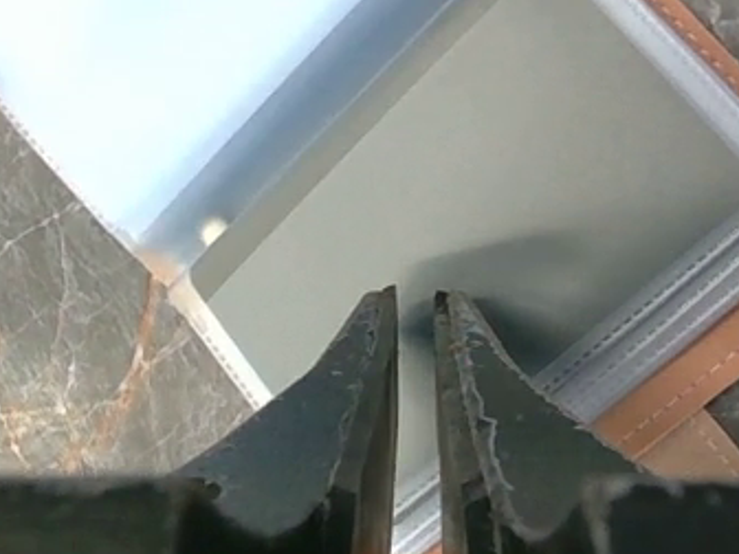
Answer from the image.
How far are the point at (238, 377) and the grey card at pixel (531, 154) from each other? They're about 68 mm apart.
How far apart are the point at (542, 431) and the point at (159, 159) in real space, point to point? About 102 mm apart.
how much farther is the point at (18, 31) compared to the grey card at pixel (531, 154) The point at (18, 31) is 30 mm farther back.
